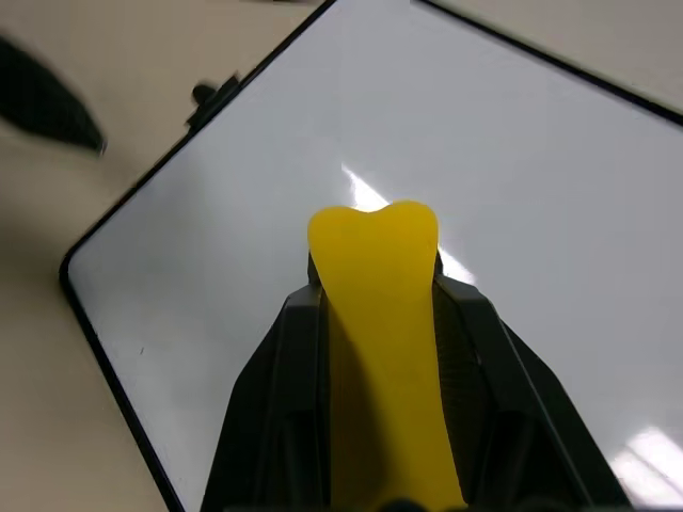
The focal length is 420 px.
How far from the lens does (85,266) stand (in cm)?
18.5

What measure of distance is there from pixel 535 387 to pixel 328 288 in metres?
0.05

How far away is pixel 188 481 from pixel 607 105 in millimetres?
189

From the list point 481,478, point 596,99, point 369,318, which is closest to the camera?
point 481,478

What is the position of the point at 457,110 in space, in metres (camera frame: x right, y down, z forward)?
(0.045, -0.054, 0.154)

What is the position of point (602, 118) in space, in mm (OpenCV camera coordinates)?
(89, -46, 138)

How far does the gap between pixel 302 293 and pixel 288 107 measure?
11.4cm

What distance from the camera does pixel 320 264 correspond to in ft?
0.32

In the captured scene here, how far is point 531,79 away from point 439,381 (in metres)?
0.12

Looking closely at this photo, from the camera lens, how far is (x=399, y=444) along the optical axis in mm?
85

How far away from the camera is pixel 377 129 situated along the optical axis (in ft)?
0.53

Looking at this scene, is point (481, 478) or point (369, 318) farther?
point (369, 318)

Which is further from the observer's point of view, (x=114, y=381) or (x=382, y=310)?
(x=114, y=381)

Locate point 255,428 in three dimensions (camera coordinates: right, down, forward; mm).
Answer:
(-12, 25, 60)

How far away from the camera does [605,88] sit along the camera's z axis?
142 mm

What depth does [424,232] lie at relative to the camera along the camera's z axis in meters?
0.10

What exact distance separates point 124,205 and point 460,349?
17.0cm

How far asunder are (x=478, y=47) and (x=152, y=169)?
15.1 cm

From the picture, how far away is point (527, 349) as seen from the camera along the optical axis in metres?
0.07

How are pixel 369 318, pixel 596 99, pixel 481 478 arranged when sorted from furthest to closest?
pixel 596 99
pixel 369 318
pixel 481 478

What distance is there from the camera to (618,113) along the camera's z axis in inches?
5.42

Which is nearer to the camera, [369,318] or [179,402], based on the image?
[369,318]

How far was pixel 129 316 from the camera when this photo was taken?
16.9 centimetres
